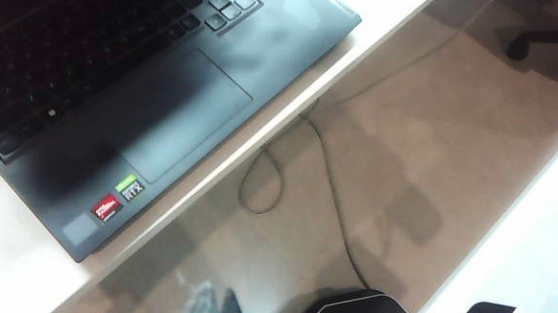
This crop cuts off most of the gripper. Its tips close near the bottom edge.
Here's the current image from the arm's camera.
**Is the gripper more to the left than the touchpad seen at 175,109 is?
1) No 2) Yes**
1)

**Would moving the gripper 60 cm in its pointing direction leave it still before the laptop seen at 119,30?
1) Yes 2) No**
2)

**How far forward along the tool axis does the touchpad seen at 175,109 sit relative to the gripper's fingertips?
1) 27.9 cm 2) 40.7 cm**
1)

**Relative to my gripper, is the laptop seen at 119,30 on the left or the right?
1) right 2) left**
2)

